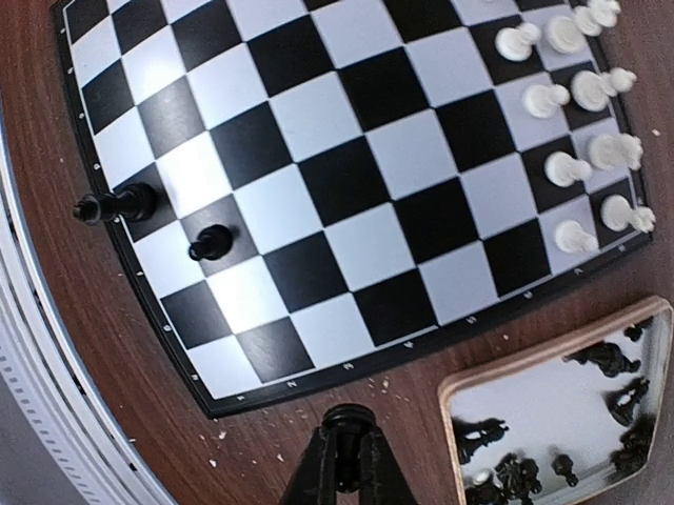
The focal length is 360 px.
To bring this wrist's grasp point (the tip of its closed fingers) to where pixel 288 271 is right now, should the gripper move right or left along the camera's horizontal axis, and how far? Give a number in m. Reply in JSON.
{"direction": "left", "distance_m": 0.027}

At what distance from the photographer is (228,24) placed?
0.14m

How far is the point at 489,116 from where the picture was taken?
0.14 meters

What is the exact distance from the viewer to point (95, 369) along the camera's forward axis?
20.2 cm

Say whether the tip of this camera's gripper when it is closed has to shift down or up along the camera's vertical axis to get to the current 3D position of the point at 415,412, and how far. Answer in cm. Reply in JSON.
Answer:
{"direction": "down", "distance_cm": 4.3}

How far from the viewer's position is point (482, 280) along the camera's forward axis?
6.29 inches

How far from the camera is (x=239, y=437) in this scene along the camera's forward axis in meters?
0.21

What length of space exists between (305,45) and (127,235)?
5.03 inches

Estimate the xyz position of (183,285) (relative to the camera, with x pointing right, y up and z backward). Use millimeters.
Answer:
(-79, -18, -166)

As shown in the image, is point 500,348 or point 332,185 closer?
point 332,185

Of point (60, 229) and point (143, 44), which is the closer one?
point (143, 44)

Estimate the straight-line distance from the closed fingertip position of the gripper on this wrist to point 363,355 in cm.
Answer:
7.9

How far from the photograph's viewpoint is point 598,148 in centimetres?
13.9

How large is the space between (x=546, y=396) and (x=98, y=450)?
1.140 feet

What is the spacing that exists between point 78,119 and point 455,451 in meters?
0.29

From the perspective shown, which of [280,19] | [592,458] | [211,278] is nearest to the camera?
[280,19]

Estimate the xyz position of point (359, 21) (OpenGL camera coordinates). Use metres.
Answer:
(0.008, 0.102, -0.137)

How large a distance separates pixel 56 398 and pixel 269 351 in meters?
0.22

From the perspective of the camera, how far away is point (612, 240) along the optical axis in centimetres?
15.2

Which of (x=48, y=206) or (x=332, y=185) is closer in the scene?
(x=332, y=185)

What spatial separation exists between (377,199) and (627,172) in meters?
0.14

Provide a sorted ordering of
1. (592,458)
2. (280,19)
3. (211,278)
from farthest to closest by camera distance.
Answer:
(592,458)
(211,278)
(280,19)

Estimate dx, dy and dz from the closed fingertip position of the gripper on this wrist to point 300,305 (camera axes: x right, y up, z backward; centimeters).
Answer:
(-2.1, 2.8, -7.3)

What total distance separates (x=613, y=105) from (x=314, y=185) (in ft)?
0.52

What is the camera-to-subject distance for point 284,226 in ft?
0.52

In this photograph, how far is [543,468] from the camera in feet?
0.67

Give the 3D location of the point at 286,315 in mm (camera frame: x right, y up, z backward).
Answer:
(-26, -31, -167)
